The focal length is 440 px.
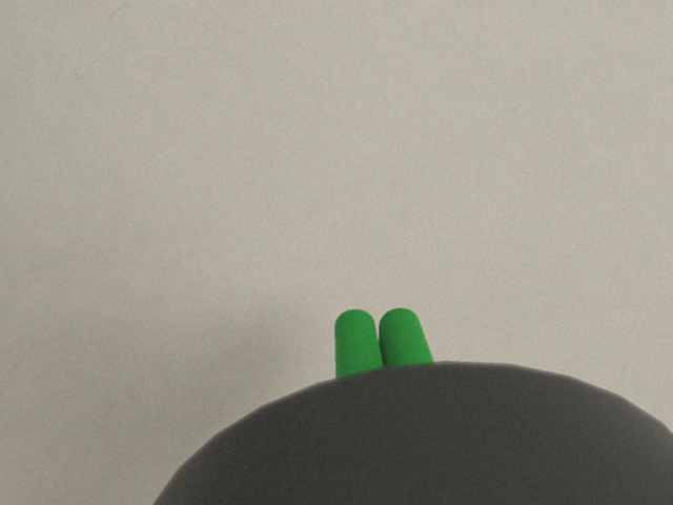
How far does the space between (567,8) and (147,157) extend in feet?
0.444

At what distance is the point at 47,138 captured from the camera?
0.140m

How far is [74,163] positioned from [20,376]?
0.095 meters

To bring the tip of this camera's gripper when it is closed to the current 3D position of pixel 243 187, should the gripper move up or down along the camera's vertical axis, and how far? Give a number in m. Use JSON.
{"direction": "up", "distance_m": 0.041}

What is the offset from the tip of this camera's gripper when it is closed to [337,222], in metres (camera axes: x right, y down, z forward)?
(-0.010, -0.030, 0.046)

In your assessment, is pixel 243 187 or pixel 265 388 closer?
pixel 243 187

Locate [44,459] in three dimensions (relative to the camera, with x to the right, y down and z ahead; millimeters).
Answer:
(-129, 91, 194)

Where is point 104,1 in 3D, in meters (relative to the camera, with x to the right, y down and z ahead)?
(-0.066, -0.071, 0.125)

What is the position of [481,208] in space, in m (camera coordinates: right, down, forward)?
(0.050, -0.015, 0.152)

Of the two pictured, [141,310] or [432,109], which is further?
[141,310]

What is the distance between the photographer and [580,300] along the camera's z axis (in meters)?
0.167

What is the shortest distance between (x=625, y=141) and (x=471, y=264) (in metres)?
0.063

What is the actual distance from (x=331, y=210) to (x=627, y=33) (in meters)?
0.104

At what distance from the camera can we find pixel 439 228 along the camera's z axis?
0.508 ft

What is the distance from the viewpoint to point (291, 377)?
179 mm

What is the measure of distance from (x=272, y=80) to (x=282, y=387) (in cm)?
11.8

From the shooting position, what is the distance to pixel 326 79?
0.442 ft

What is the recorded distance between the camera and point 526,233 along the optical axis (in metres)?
0.156

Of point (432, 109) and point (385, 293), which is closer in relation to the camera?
point (432, 109)

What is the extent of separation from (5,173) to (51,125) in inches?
0.93

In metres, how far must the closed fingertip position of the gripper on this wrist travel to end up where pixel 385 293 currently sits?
0.058

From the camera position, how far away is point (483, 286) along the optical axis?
0.539 ft

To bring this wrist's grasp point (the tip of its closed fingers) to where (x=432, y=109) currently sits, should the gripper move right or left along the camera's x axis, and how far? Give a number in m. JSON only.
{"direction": "right", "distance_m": 0.020}

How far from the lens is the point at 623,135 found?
0.143 m

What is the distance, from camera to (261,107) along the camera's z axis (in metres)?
0.138
